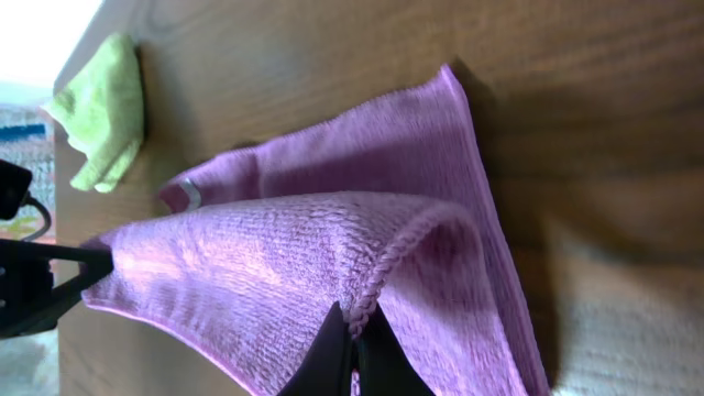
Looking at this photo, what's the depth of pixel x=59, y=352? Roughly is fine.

Roughly 76 centimetres from the viewpoint.

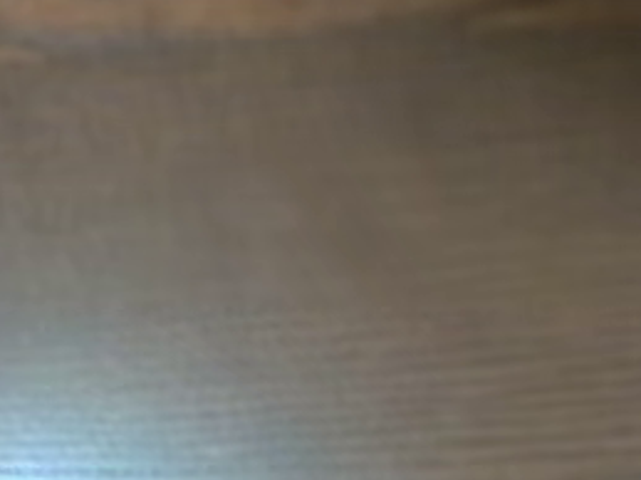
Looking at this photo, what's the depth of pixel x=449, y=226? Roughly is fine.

Roughly 26 centimetres from the viewpoint.

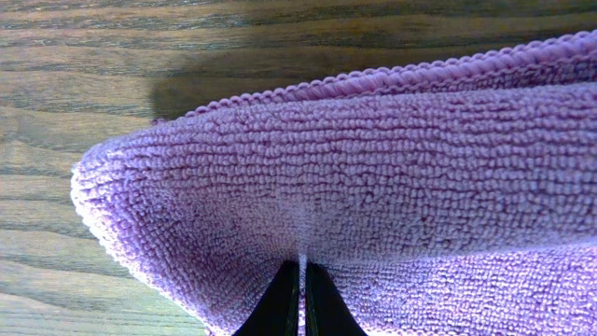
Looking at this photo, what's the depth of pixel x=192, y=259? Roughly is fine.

Roughly 9 centimetres from the viewpoint.

